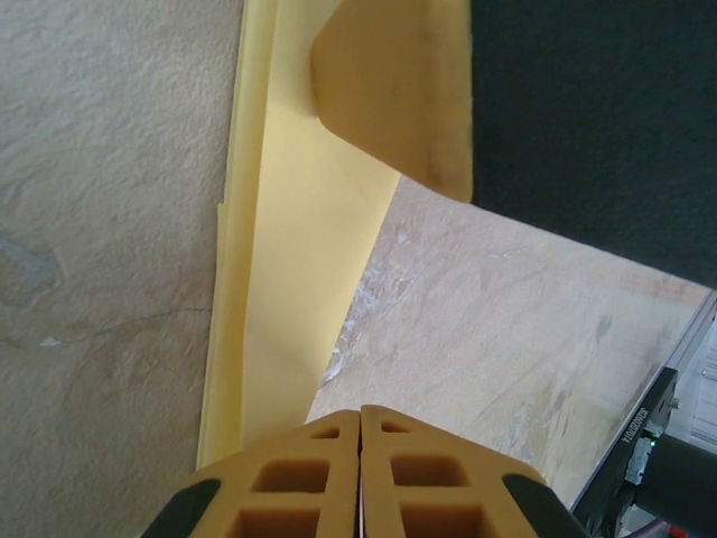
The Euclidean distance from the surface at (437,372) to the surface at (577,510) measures 24.2 centimeters.
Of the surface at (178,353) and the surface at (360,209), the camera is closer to the surface at (178,353).
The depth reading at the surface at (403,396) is 13.2 centimeters.
